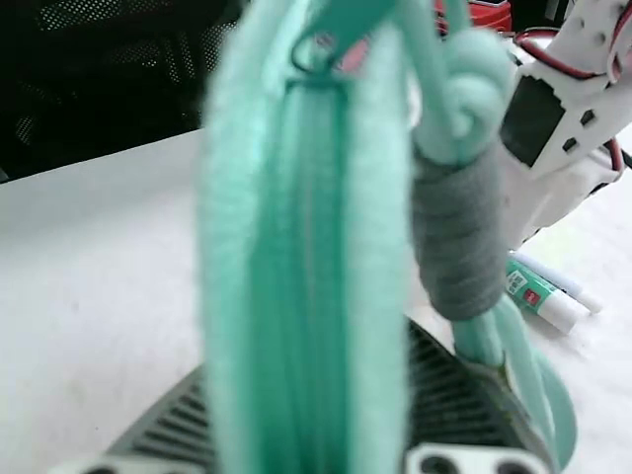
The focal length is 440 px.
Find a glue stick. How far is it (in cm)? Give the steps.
Pixel: (527, 288)
Edges: (532, 310), (550, 283)
Apparent span = sqrt((550 - 532)^2 + (310 - 283)^2) = 32 px
Physical span ≈ 2.2 cm
Distance from the camera = focal length * physical span / apparent span = 440 * 2.2 / 32 = 30.3 cm
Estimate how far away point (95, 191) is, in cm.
46.5
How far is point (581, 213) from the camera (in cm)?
37.5
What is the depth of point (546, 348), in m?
0.295
